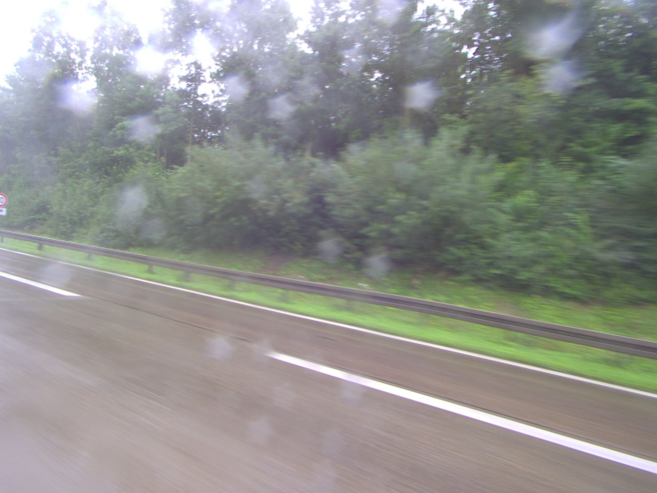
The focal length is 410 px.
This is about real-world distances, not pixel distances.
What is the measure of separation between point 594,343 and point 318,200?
11931mm

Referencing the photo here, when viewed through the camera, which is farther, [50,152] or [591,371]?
[50,152]

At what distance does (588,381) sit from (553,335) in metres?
1.27

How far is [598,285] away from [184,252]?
1702 centimetres

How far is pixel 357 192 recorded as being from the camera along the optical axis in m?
14.1

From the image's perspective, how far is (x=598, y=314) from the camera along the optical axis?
38.1ft

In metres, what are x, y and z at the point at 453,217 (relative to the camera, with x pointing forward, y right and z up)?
(13.29, 4.05, 0.91)

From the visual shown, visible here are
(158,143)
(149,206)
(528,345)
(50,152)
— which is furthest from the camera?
(50,152)

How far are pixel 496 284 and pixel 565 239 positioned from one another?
2574 mm

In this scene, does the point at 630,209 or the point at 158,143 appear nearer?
the point at 630,209

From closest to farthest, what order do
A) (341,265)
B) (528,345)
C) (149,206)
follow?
(528,345), (341,265), (149,206)

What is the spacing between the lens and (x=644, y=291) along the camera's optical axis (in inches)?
461

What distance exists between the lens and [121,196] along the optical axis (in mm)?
26775

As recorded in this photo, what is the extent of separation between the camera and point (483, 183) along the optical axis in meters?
12.5

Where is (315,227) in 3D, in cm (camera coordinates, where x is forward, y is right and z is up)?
(1692, -55, 76)

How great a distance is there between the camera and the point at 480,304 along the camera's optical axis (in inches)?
499

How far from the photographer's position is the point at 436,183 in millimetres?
13194

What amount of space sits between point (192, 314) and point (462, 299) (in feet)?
28.3

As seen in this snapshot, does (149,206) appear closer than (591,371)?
No

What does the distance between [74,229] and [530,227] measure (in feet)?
86.0

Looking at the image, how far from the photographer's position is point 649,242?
12.1 metres

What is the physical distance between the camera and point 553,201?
13.2 meters

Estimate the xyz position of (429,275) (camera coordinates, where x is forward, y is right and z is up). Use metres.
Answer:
(14.45, 3.56, -0.99)
